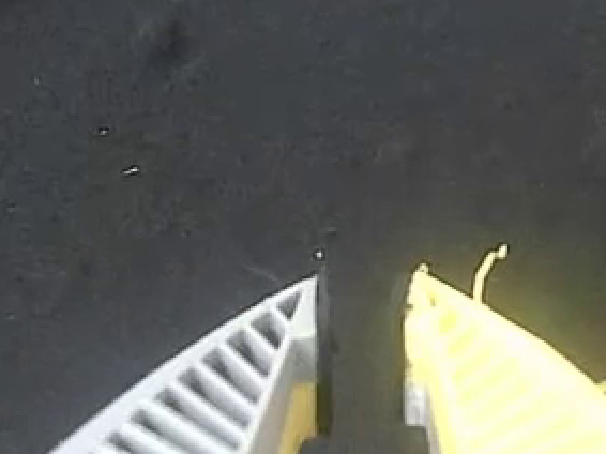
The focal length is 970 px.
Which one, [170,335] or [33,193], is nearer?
[170,335]

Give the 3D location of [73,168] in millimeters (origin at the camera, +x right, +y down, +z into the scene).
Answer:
(-62, -17, 276)

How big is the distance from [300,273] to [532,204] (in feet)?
0.198

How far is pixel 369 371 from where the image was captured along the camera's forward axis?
22.5 centimetres

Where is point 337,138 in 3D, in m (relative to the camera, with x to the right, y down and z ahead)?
(0.009, -0.024, 0.265)

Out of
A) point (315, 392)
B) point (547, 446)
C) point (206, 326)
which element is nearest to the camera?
point (547, 446)

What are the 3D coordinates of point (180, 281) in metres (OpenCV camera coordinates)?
(-0.030, 0.013, 0.248)

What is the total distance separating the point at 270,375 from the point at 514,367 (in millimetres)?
26

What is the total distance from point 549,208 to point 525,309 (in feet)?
0.096

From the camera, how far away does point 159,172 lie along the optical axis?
0.885ft

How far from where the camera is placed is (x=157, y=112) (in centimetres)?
28.3

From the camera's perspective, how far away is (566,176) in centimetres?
24.5

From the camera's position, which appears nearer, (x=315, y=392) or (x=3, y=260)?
(x=315, y=392)

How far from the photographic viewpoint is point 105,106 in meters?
0.289

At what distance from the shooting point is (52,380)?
240 mm

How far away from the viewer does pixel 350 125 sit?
267 millimetres

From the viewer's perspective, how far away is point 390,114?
10.52 inches

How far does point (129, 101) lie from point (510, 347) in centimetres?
20.3

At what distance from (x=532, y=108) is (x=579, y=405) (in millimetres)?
176

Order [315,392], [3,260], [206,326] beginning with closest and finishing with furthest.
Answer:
[315,392] < [206,326] < [3,260]

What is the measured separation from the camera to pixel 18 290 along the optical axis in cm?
25.6

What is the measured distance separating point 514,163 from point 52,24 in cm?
15.7

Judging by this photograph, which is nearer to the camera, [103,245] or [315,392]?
[315,392]
